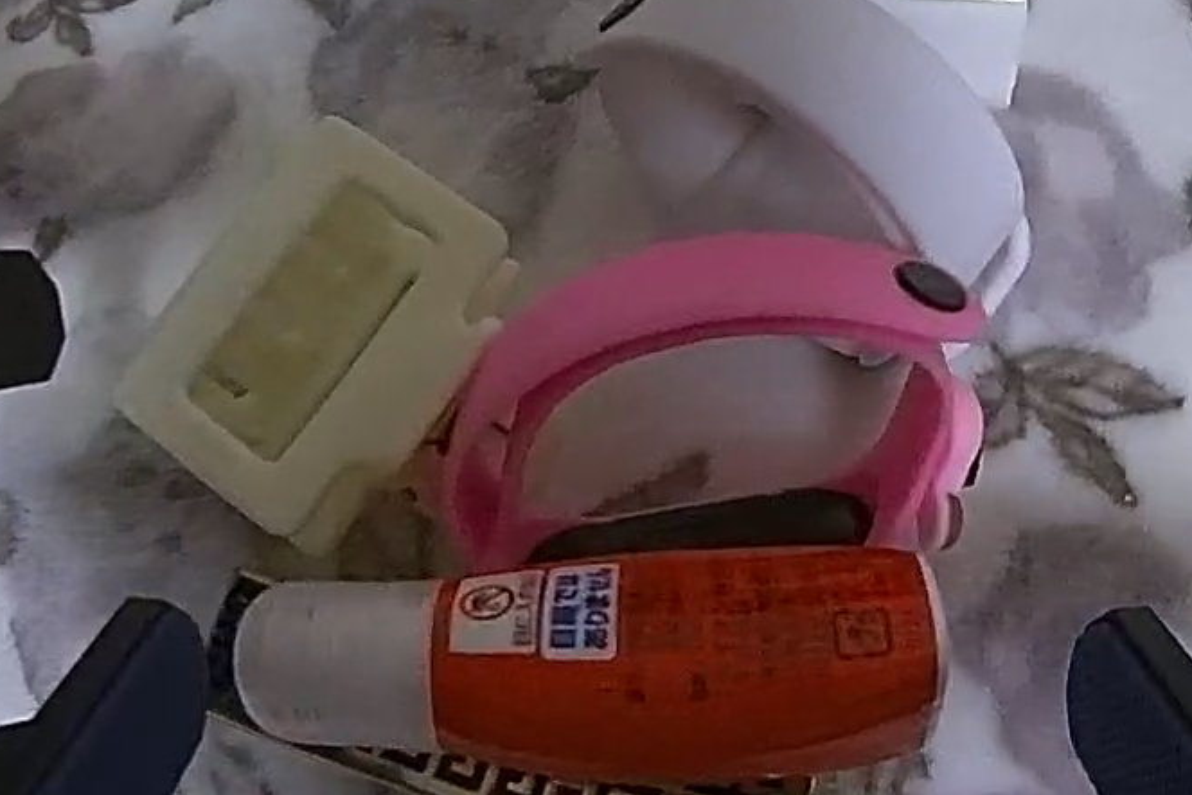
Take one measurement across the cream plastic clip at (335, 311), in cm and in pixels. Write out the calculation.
Real span ≈ 5.0 cm
Edges: (216, 491), (427, 174)
Apparent span = sqrt((427 - 216)^2 + (491 - 174)^2) = 381 px
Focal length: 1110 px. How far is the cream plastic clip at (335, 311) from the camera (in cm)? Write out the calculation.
Distance from the camera = focal length * real span / apparent span = 1110 * 5.0 / 381 = 14.6 cm
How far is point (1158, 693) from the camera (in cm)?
8.9
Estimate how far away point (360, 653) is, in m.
0.108
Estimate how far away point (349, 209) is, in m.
0.145
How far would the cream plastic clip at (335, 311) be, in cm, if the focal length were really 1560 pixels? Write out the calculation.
Distance from the camera = focal length * real span / apparent span = 1560 * 5.0 / 381 = 20.5 cm
